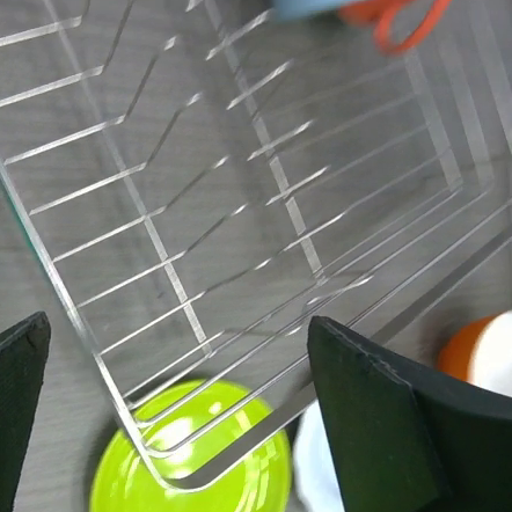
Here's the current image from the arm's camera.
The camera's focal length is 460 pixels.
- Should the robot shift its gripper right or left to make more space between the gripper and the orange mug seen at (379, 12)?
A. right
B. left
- B
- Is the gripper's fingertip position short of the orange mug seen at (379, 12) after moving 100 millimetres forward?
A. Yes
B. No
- A
